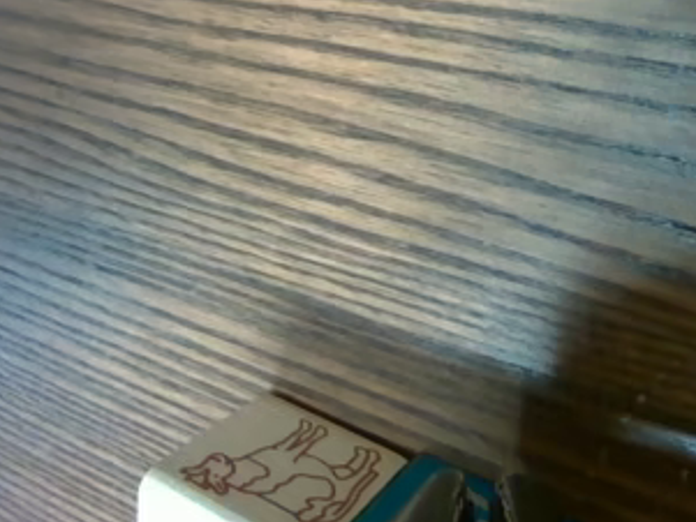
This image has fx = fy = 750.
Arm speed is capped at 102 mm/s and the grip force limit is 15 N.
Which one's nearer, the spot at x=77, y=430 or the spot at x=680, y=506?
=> The spot at x=680, y=506.
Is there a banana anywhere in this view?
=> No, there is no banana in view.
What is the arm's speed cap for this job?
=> 102 mm/s
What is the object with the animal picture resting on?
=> A wood-grain surface
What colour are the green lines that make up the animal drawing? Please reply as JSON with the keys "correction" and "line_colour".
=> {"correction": "The lines are not green", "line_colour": "reddish-brown"}
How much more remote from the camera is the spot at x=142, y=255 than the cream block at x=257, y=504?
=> 3.7 cm.
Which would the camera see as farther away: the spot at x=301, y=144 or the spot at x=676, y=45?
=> The spot at x=301, y=144.
